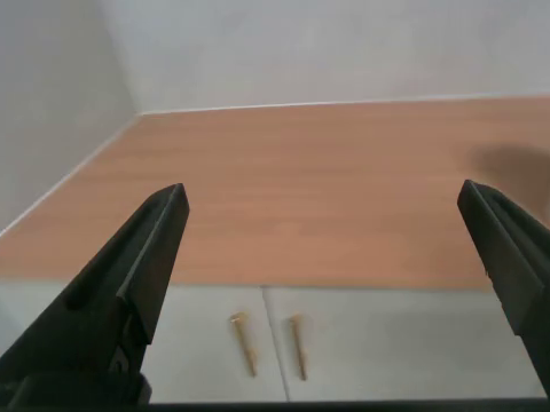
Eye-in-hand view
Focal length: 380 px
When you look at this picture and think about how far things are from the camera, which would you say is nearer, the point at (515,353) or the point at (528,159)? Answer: the point at (515,353)
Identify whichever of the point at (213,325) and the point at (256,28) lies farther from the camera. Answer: the point at (256,28)
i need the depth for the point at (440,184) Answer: 58.9 centimetres
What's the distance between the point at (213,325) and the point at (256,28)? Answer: 67.7 centimetres
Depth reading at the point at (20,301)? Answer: 57.2 centimetres
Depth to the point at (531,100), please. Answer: 84.8 centimetres
